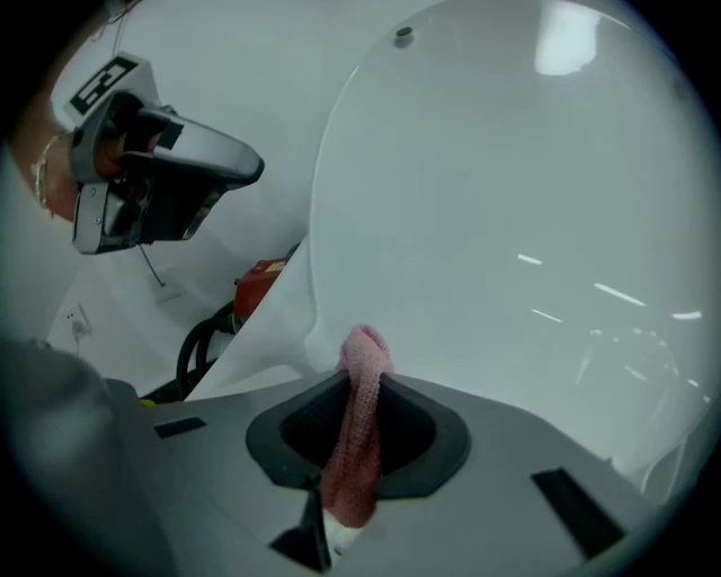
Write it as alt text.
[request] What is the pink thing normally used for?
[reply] wiping and cleaning surfaces
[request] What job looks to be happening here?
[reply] cleaning a toilet
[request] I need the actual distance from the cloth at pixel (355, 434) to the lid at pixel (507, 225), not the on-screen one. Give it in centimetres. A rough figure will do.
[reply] 15 centimetres
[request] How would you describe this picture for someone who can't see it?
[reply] A gripper holds a pink cloth in front of a raised white toilet lid, with a second gripper worn on a hand at the left.
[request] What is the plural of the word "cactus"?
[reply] cacti or cactuses
